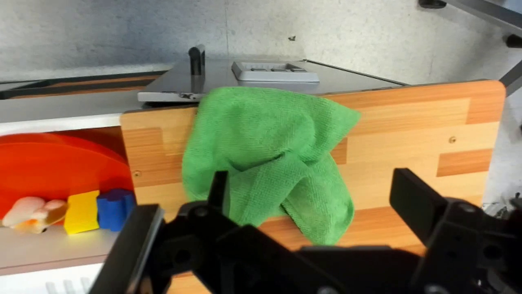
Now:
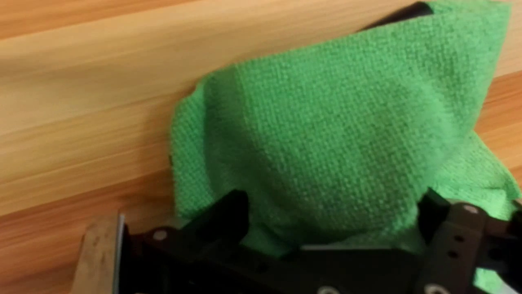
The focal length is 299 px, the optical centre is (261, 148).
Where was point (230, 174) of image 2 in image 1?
moved
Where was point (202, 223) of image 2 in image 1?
on the gripper
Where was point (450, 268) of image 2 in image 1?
on the gripper
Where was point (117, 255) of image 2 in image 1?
on the gripper
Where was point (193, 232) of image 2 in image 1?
on the gripper
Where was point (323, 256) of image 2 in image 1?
on the gripper
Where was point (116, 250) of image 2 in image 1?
on the gripper
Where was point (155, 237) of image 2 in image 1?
on the gripper
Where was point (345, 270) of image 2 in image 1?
on the gripper
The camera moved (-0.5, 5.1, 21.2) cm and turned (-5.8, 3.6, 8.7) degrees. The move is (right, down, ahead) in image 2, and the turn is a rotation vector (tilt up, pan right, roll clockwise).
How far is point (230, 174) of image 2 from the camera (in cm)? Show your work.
Same point in image 1: it moved, so can't triangulate
Depth by eye ≈ 13.0 cm
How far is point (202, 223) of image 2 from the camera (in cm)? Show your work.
Same point in image 1: it moves with the camera, so can't triangulate
Depth by eye ≈ 10.7 cm
